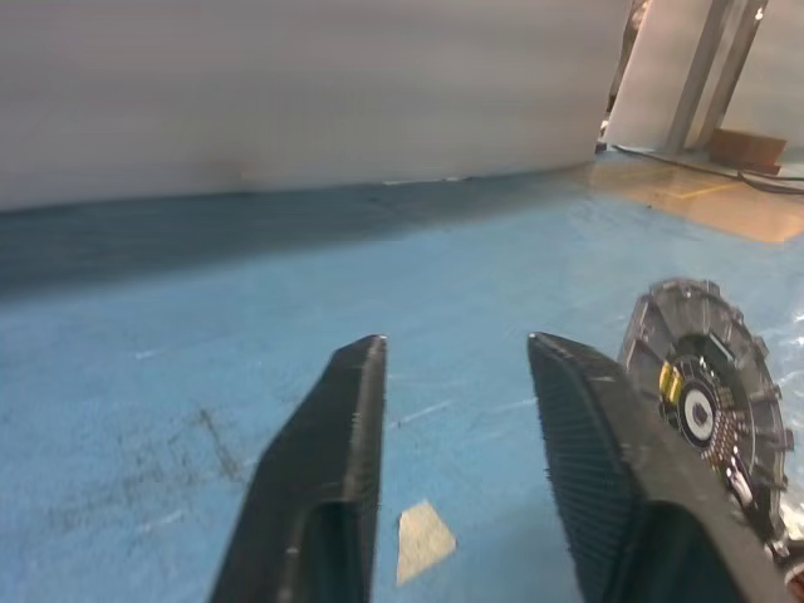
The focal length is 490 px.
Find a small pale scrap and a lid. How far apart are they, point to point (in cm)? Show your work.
Small pale scrap: pixel (423, 540), depth ~ 19.1 cm
Lid: pixel (710, 395), depth ~ 17.4 cm
Difference across the image ~ 11.8 cm
Depth difference = 19.1 - 17.4 = 1.7 cm
Total distance = sqrt(difference across the image**2 + depth difference**2) = sqrt(11.8**2 + 1.7**2) = 11.9 cm
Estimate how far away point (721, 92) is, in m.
1.09
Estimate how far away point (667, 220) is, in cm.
62.6
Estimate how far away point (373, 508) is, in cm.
7.0
